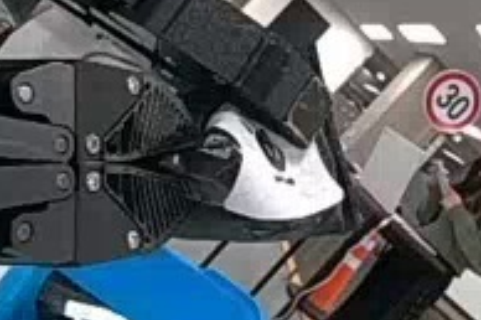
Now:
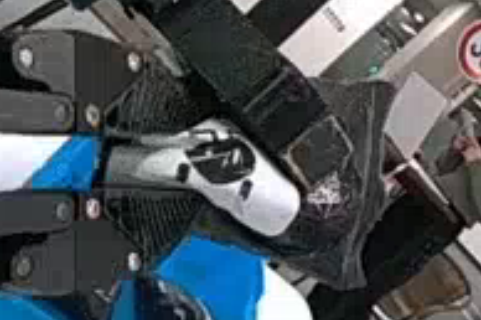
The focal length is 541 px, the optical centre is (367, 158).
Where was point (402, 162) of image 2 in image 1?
[385, 216]
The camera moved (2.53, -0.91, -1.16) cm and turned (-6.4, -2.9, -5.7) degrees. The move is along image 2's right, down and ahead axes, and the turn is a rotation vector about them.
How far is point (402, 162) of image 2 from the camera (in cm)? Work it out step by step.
Same point in image 1: (385, 216)
Lens distortion: small
With the camera's turn undone = (385, 216) rotated by (6.4, 2.9, 5.7) degrees = (409, 158)
Parallax in x = 409 - 402 = 7 px, too small to triangulate
Depth ≈ 176.2 cm
